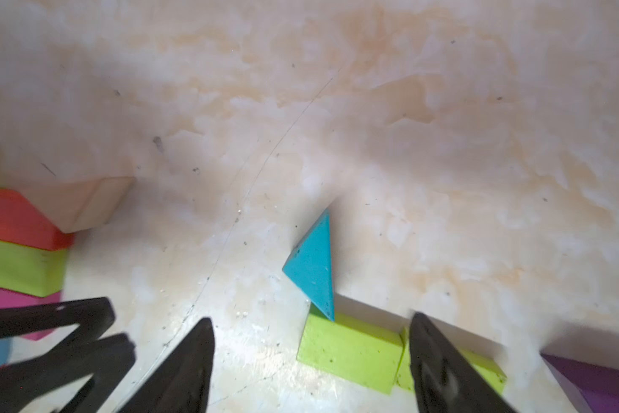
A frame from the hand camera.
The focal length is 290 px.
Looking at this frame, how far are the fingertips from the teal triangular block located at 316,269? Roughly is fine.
7 cm, roughly.
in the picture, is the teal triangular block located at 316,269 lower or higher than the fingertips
In the picture, the teal triangular block located at 316,269 appears higher than the fingertips.
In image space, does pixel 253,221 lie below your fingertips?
No.
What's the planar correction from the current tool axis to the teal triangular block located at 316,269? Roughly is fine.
Move 1 cm right and 3 cm down.
